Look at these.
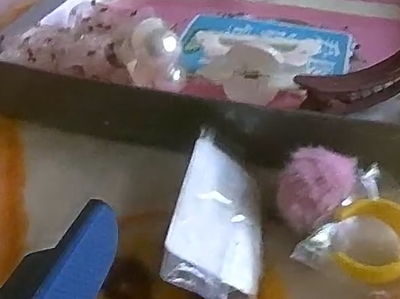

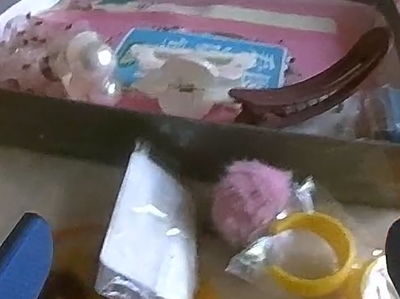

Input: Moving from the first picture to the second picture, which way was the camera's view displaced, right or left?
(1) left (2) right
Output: 2
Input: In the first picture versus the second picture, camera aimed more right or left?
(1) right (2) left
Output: 2
